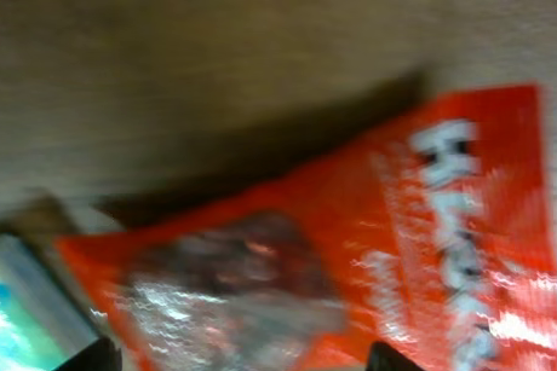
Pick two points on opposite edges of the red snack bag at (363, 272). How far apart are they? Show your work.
True span ~ 13.8 cm
Opposite edges: (107, 313), (553, 242)
Span in pixels = sqrt((553 - 107)**2 + (313 - 242)**2) = 452 px
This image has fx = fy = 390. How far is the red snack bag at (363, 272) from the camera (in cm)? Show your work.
Depth = focal length * true span / span in pixels = 390 * 13.8 / 452 = 11.9 cm
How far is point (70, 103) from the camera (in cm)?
14.0
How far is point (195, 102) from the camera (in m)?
0.14
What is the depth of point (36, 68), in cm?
13.5
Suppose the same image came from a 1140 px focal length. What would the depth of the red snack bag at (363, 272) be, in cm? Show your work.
Depth = focal length * true span / span in pixels = 1140 * 13.8 / 452 = 34.8 cm
